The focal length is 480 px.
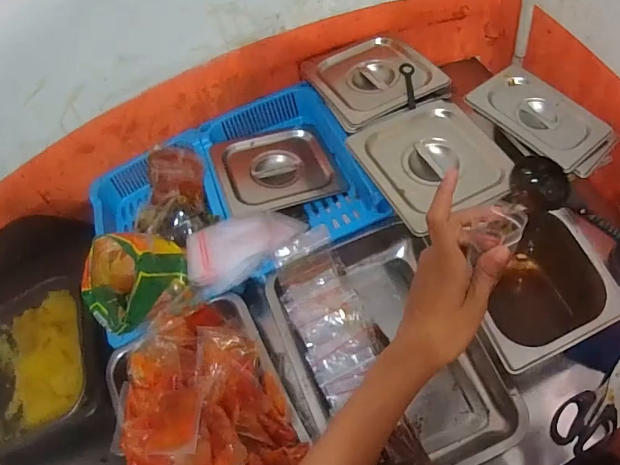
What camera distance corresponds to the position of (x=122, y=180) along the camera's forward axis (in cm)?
72.6

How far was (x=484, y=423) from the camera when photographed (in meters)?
0.470

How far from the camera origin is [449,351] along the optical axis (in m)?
0.329

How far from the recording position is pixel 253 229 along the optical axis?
595 mm

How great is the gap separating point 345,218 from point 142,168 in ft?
1.113

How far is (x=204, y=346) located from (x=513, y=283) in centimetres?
38.8

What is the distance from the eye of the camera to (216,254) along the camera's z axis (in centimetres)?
58.4

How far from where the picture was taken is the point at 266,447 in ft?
1.440

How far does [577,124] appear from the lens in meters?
0.543

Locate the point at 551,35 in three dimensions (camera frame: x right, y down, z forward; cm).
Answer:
(34.8, -32.6, 63.3)

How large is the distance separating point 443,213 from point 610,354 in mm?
311

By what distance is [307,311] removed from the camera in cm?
55.4

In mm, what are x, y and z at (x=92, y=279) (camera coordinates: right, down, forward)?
(-262, 42, 524)

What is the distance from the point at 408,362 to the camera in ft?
1.100

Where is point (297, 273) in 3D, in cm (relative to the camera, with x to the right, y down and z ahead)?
(-1.5, 4.9, 57.6)
